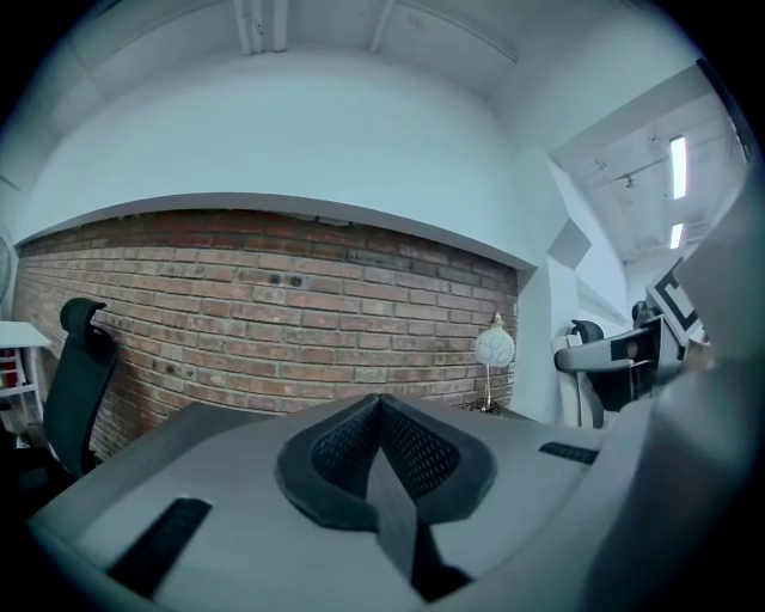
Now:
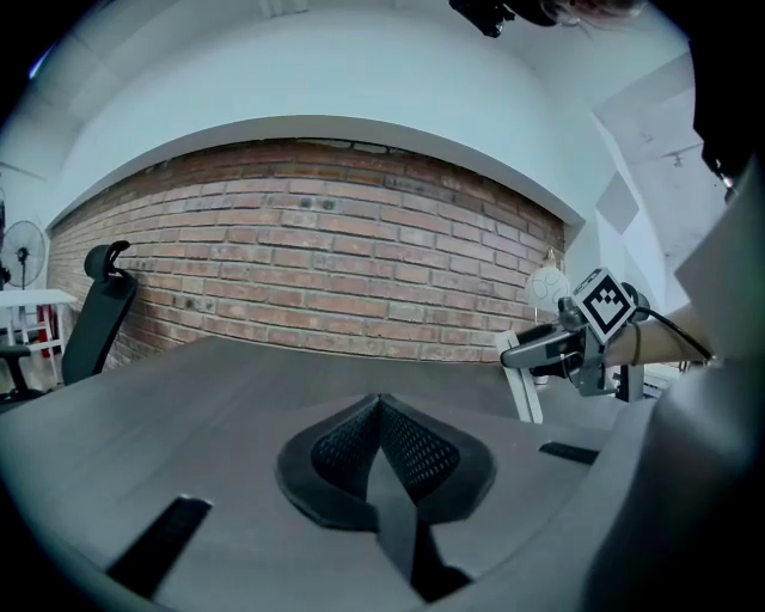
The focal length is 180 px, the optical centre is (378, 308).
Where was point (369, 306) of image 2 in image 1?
[338, 373]
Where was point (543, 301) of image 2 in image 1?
[489, 361]
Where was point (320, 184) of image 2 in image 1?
[288, 260]
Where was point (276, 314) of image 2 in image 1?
[254, 383]
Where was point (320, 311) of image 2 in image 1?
[294, 379]
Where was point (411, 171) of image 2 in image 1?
[372, 243]
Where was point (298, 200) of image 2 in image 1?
[267, 275]
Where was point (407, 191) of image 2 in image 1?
[367, 265]
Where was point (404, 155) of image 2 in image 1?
[365, 228]
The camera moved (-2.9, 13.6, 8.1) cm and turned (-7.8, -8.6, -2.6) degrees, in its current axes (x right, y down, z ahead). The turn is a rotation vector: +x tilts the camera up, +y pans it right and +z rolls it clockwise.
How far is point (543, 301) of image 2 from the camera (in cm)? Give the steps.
Same point in image 1: (489, 361)
Lens distortion: too large to triangulate
Estimated depth ≈ 38.6 cm
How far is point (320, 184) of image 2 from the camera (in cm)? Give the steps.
Same point in image 1: (288, 260)
Lens distortion: too large to triangulate
Estimated depth ≈ 48.1 cm
